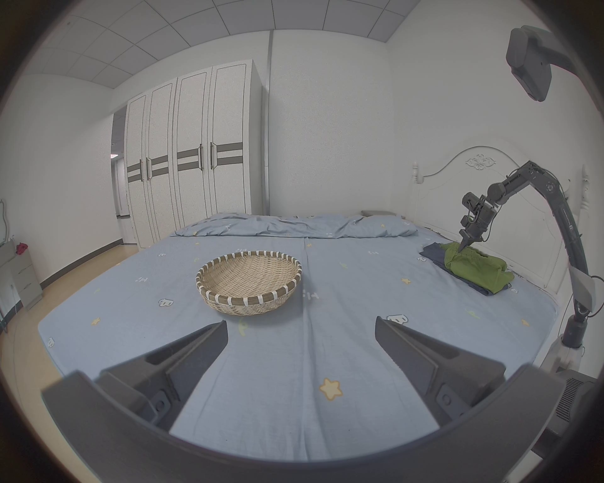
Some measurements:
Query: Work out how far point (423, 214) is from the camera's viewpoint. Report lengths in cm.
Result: 122.9 cm
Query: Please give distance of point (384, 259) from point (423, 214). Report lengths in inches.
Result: 39.2 in
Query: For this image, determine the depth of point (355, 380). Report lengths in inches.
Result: 8.2 in
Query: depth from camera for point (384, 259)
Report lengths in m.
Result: 0.637 m
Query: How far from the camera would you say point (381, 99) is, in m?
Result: 1.481 m
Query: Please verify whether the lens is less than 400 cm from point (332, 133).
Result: Yes
